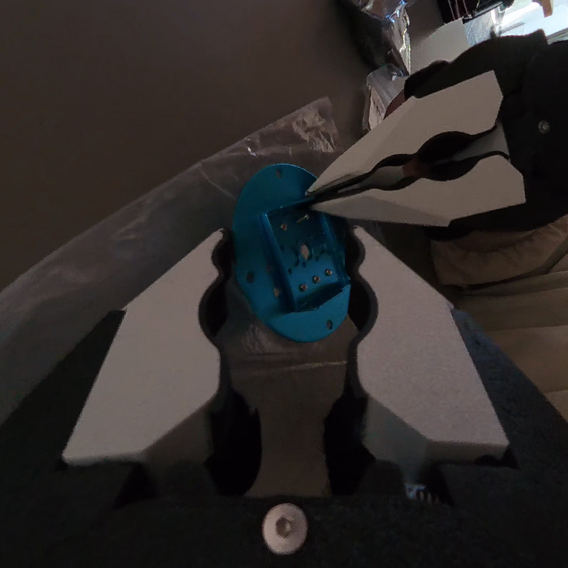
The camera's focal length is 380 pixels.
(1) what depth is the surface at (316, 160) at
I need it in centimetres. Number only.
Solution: 22.3
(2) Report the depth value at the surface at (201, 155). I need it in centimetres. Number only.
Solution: 16.1
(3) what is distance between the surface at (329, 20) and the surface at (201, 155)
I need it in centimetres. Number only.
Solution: 16.1
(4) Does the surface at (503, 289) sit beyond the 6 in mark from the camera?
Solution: yes
